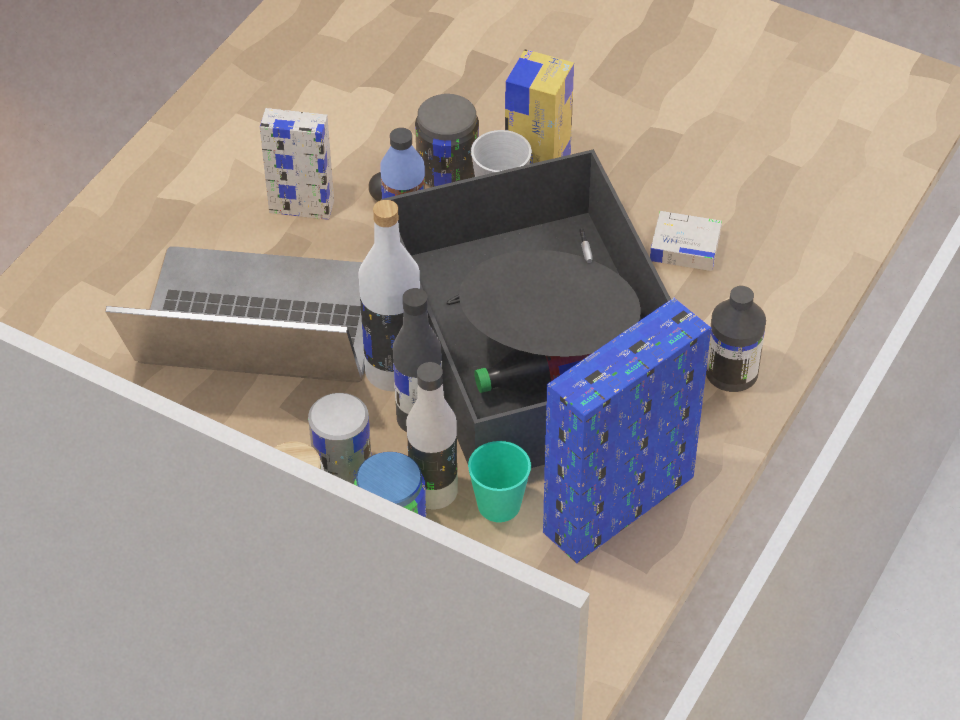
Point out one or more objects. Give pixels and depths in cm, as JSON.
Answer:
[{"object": "box", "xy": [297, 163], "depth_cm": 293.5}]

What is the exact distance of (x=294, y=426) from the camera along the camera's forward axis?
2776mm

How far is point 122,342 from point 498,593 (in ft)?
2.86

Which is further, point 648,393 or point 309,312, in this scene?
point 309,312

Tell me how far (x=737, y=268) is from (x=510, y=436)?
475mm

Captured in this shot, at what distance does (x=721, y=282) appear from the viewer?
293.3 centimetres

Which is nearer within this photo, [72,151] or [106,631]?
[106,631]

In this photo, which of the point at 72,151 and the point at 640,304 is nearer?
the point at 640,304

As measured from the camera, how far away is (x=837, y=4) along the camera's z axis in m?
4.28

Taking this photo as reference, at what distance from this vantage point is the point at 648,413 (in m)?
2.52

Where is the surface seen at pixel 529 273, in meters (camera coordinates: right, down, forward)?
(0.065, -0.113, 2.826)

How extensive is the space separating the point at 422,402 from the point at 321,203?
20.81 inches

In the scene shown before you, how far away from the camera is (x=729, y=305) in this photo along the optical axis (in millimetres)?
2729

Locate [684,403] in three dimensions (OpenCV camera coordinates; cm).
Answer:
(24.3, 5.2, 257.3)

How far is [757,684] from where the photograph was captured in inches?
106.76

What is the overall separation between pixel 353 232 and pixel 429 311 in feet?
0.99

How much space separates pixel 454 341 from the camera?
2864 mm

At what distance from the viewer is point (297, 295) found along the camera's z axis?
9.531 feet
